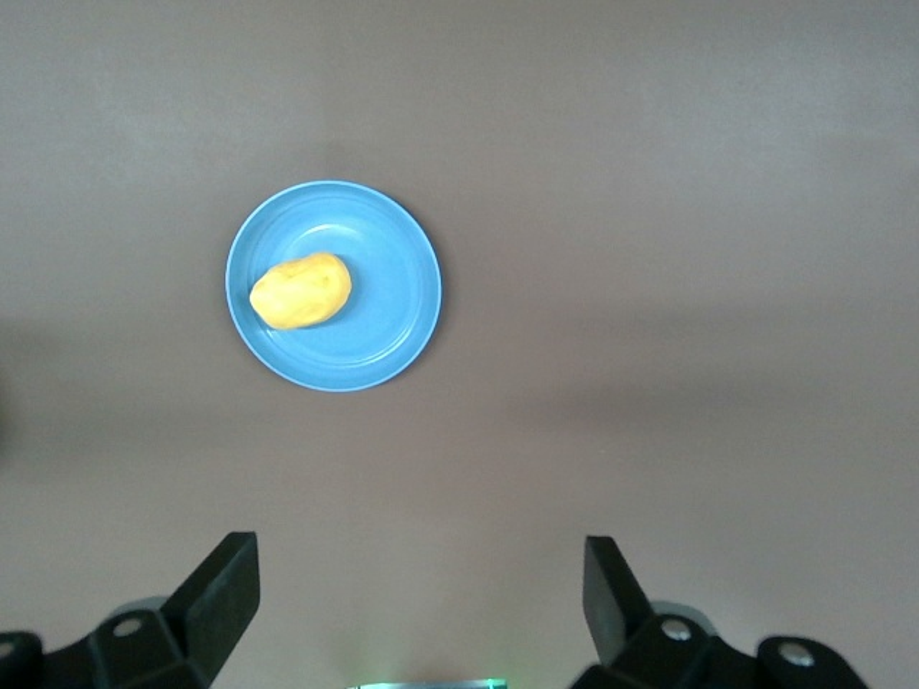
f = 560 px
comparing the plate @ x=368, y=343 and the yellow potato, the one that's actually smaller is the yellow potato.
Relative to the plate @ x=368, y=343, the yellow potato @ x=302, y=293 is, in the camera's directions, 4.8 cm left, 4.4 cm up and 6.1 cm back.
